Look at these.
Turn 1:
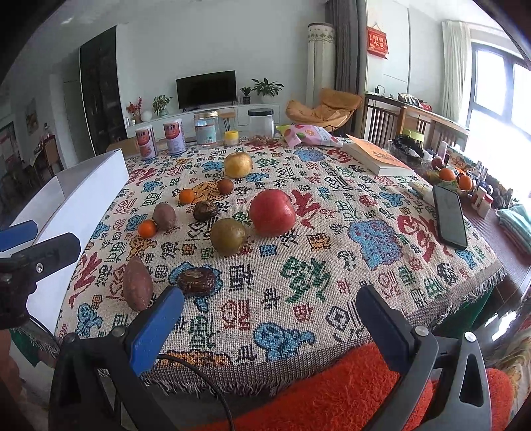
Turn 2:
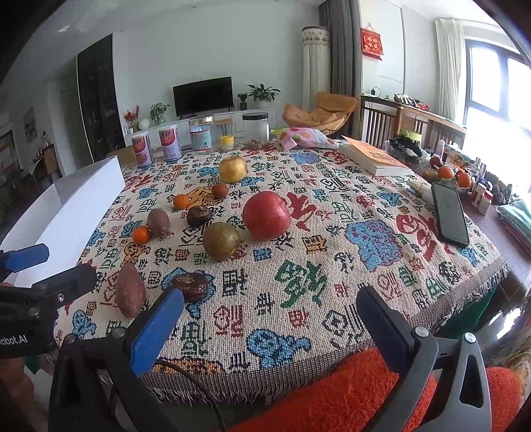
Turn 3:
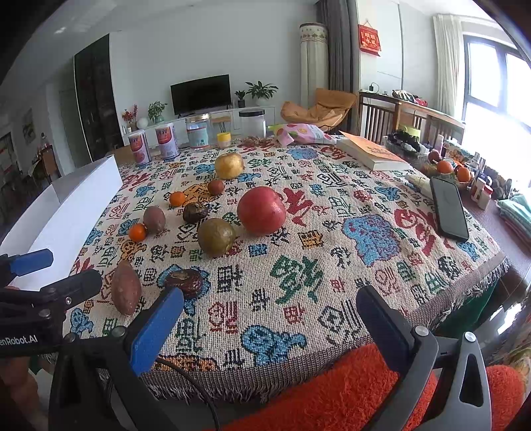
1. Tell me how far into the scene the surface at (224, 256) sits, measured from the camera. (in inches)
10.4 inches
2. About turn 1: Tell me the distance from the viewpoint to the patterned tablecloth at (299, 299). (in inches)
8.8 inches
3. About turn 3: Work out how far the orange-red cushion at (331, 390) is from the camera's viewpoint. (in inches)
4.4 inches
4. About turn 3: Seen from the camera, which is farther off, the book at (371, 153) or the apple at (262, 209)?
the book
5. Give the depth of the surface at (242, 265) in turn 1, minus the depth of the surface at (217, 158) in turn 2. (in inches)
-12.8 inches
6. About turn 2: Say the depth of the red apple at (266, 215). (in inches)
10.2 inches
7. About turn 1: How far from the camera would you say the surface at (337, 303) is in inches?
8.4 inches
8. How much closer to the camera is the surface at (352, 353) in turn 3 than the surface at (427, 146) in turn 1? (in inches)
84.6 inches
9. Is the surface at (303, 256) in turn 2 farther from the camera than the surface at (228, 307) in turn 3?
yep
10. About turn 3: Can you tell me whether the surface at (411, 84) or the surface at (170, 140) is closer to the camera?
the surface at (170, 140)
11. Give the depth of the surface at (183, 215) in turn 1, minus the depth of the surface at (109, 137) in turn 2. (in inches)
-77.7 inches
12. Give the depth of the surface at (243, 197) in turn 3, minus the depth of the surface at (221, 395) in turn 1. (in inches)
4.7 inches
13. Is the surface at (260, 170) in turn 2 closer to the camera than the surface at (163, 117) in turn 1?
yep
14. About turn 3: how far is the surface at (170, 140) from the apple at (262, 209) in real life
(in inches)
20.2 inches
